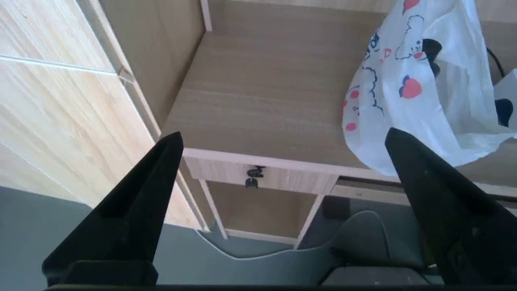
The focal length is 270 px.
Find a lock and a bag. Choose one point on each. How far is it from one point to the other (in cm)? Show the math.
Lock: pixel (254, 173), depth ≈ 48.1 cm
Bag: pixel (420, 81), depth ≈ 34.1 cm
Difference across the image ≈ 24.9 cm
Depth difference = 48.1 − 34.1 = 14.0 cm
Straight-line distance = √(difference across the image² + depth difference²) = √(24.9² + 14.0²) = 28.6 cm
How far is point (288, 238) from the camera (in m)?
0.97
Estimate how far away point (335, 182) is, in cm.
51.1
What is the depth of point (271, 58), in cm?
58.2
